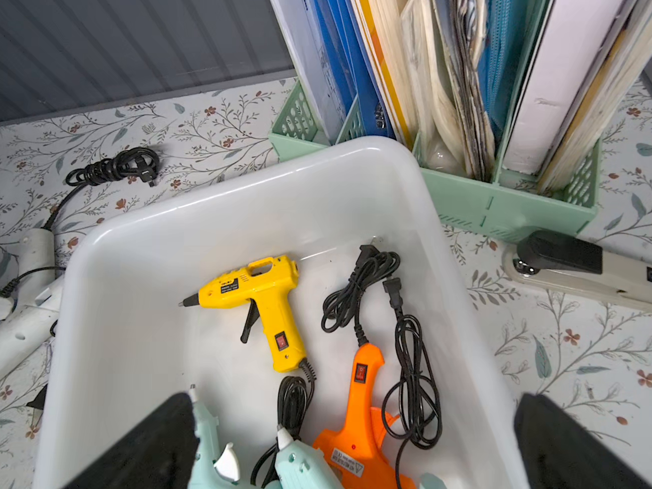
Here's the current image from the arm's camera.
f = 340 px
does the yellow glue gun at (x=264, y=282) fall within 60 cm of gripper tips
yes
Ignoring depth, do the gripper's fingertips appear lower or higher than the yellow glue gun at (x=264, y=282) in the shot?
lower
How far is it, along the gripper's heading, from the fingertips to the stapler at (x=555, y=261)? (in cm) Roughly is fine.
20 cm
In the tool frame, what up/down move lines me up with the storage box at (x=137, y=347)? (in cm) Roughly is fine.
15 cm down
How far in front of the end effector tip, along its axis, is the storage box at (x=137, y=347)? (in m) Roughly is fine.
0.17 m
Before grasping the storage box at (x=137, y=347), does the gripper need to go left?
yes
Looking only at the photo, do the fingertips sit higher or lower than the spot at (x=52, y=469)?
higher
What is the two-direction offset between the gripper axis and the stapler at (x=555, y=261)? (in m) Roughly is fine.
0.17 m right / 0.08 m down
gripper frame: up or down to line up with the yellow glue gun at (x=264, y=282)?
down
